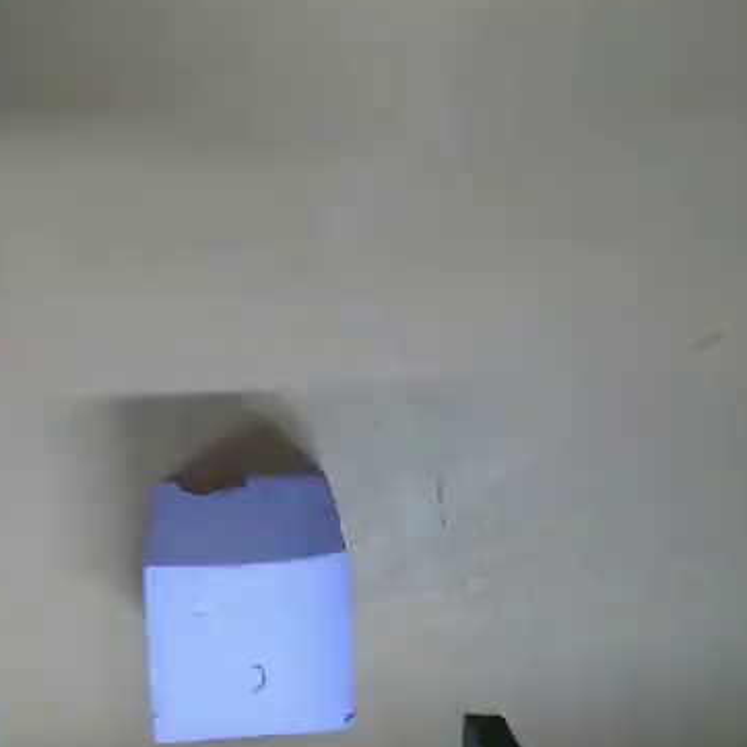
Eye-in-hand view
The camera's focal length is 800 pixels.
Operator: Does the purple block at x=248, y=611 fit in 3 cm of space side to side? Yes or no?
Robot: No.
